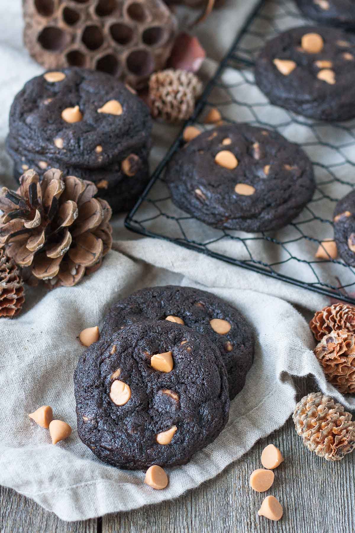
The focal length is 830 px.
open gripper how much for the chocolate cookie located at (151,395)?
2.9 inches wide.
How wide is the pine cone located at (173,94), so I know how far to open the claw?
I'd estimate 1.3 inches.
